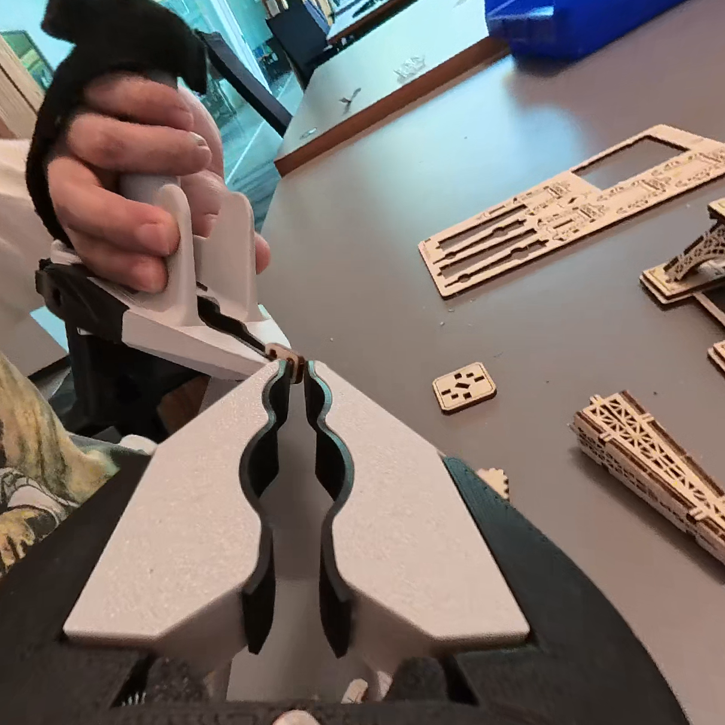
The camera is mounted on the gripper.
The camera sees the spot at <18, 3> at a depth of 390 centimetres.
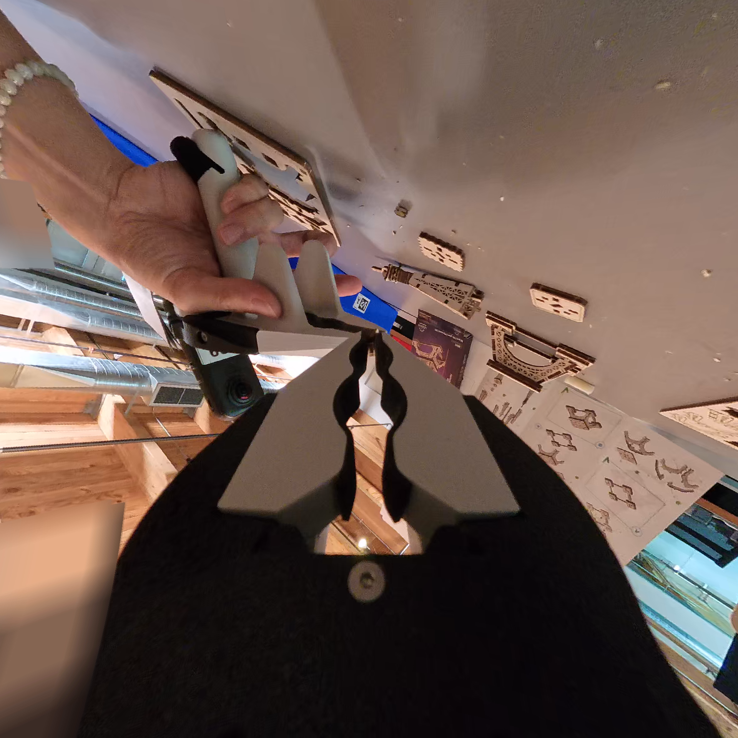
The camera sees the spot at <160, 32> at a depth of 12 centimetres.
